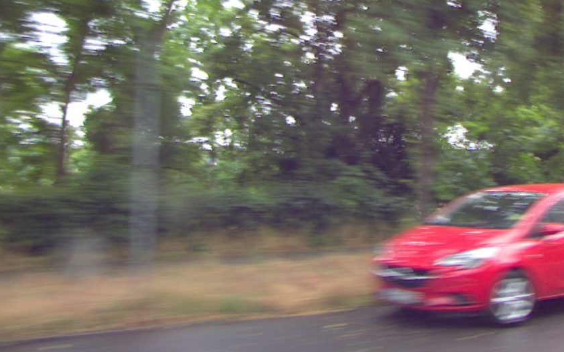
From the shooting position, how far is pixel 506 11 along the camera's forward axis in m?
9.69

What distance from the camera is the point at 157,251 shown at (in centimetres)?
1162

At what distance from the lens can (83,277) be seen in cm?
859

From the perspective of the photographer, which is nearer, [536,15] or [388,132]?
[536,15]

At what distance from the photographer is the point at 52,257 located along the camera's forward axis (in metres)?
10.8

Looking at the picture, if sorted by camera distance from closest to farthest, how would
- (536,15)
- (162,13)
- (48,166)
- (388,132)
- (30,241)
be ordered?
(30,241) → (536,15) → (162,13) → (48,166) → (388,132)

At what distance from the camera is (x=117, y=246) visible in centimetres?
1152

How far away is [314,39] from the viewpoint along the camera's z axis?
1733cm

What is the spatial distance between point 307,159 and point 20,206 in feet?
30.3

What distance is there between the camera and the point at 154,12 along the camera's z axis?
49.3 feet

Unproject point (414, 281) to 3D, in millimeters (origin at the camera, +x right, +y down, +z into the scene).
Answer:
(1437, 1100, 7245)

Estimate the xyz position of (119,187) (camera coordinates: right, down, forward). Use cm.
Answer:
(-290, 19, 1180)

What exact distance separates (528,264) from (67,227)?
7.28 meters

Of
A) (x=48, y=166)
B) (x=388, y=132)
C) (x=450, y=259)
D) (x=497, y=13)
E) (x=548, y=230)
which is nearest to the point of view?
(x=450, y=259)

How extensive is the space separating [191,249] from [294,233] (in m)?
2.57

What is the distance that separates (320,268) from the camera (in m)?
9.07

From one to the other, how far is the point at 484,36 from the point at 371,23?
6.98 feet

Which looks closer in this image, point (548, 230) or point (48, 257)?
point (548, 230)

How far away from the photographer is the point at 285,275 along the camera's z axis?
8.96 metres

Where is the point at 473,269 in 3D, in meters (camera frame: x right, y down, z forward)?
(1.99, 0.93, 6.95)

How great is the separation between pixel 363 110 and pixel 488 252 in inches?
484

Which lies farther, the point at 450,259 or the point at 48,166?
the point at 48,166

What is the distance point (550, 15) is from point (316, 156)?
19.7 feet
